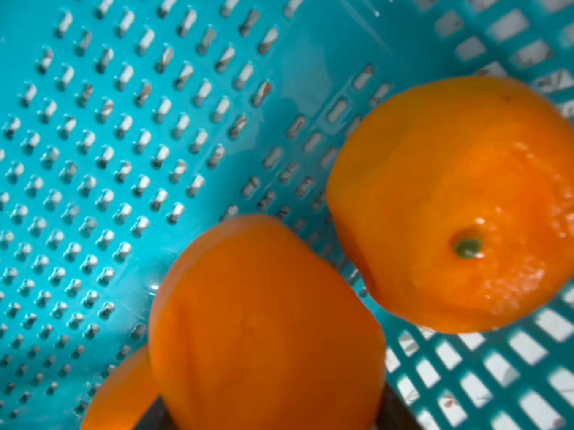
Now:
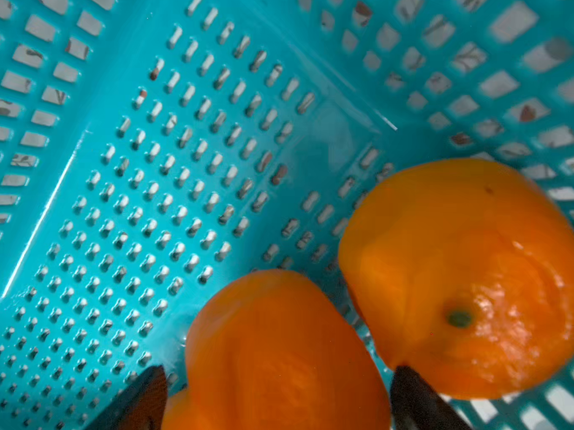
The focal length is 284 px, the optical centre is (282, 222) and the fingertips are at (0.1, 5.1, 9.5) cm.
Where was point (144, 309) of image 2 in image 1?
[103, 255]
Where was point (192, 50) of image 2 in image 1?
out of view
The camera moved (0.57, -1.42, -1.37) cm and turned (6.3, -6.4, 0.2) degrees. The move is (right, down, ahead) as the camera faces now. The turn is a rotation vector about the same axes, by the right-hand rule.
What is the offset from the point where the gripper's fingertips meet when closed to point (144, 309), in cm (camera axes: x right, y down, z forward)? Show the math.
In image 1: (103, 255)
Lens distortion: small, but non-square pixels can throw off triangulation
Depth by eye ≈ 15.1 cm
Right of the camera ≈ -7.3 cm
Down from the camera ≈ 4.3 cm
Offset = (right, down, depth) - fingertips = (-7.3, 4.3, 15.1) - (0.1, 5.1, 9.5) = (-7.4, -0.8, 5.6) cm
Between the fingers? no
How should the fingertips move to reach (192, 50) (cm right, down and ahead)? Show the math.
In image 1: out of view, so can't triangulate
Depth by eye ≈ 12.5 cm
Right of the camera ≈ -3.9 cm
Down from the camera ≈ -7.0 cm
Offset = (right, down, depth) - fingertips = (-3.9, -7.0, 12.5) - (0.1, 5.1, 9.5) = (-4.0, -12.1, 3.0) cm
Between the fingers? no
